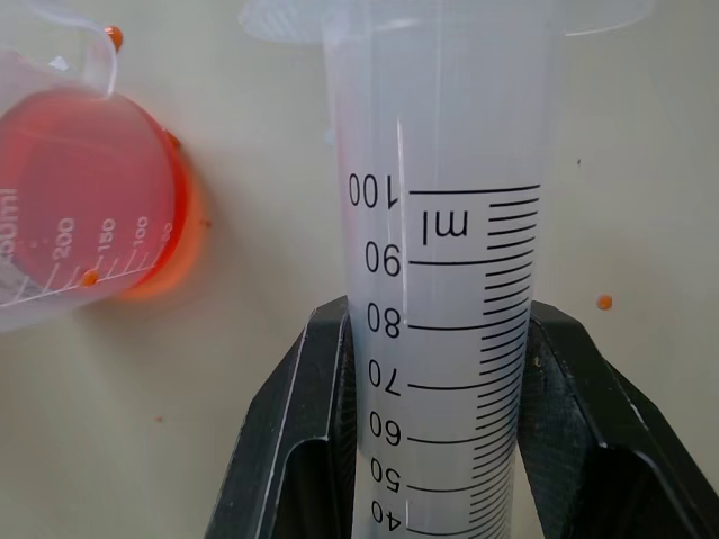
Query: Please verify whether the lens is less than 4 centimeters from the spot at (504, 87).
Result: no
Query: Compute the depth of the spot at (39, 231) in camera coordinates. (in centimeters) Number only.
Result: 9.5
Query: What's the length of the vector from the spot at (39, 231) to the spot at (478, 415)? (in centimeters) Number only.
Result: 9.7
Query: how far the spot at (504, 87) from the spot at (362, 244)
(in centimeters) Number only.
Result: 3.1
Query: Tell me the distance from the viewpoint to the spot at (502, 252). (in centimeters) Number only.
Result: 6.7
